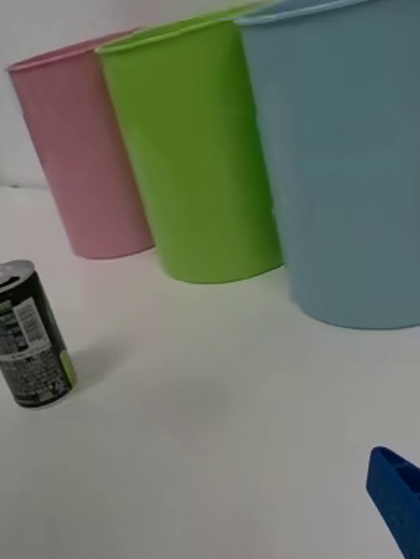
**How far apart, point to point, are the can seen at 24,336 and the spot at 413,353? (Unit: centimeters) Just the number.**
26.7

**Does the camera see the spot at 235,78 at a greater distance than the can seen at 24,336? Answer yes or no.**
yes

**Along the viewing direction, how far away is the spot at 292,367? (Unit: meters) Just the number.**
0.415

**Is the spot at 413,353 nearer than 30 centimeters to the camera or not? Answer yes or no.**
no

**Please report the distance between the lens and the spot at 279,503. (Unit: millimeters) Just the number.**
308

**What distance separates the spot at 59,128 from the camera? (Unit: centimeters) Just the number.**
59.4

